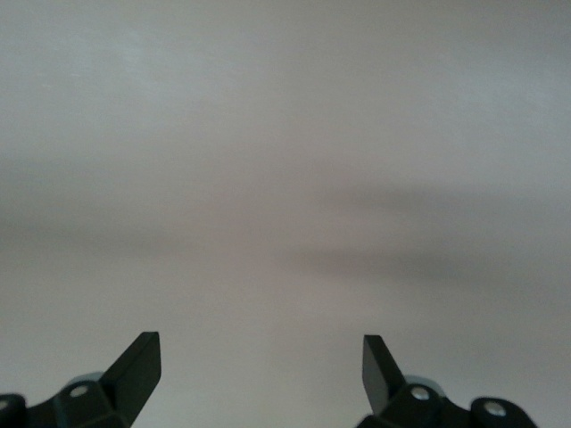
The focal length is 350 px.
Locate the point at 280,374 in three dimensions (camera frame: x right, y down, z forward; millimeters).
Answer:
(-10, 236, 508)

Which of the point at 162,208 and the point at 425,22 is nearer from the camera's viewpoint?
the point at 425,22

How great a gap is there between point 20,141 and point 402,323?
0.558m

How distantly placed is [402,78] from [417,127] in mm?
62

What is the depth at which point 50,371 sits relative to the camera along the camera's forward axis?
515mm

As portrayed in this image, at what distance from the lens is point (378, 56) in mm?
400

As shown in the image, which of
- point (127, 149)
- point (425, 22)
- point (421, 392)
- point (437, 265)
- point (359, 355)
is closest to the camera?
point (421, 392)

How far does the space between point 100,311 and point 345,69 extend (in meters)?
0.464

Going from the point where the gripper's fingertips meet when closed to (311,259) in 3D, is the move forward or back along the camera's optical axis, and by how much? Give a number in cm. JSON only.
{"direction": "forward", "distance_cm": 29.8}

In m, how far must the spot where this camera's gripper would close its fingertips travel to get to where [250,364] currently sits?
0.379

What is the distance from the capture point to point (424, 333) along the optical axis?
0.485 metres

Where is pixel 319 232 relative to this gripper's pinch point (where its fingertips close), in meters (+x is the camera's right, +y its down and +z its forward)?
(0.053, -0.038, 0.289)

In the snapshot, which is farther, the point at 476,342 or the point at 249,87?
the point at 476,342

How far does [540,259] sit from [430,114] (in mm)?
248

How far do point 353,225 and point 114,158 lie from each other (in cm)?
31.7

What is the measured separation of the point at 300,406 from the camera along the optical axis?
521 millimetres

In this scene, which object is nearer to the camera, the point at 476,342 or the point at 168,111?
the point at 168,111

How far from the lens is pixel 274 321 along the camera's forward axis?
0.486 meters

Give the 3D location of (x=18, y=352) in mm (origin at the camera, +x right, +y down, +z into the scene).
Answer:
(-400, 204, 508)

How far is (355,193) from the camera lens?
1.442 feet

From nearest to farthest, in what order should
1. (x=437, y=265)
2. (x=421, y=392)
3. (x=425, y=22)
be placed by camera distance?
1. (x=421, y=392)
2. (x=425, y=22)
3. (x=437, y=265)

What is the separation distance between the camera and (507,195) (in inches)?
17.15

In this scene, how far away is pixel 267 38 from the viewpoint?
1.304 ft

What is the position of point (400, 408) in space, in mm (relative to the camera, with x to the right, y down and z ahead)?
(32, 55, 97)

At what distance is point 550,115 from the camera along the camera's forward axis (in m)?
0.411

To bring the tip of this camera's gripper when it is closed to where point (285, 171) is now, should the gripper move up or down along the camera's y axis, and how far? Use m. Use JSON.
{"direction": "up", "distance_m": 0.115}

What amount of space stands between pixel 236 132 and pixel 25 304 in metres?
0.393
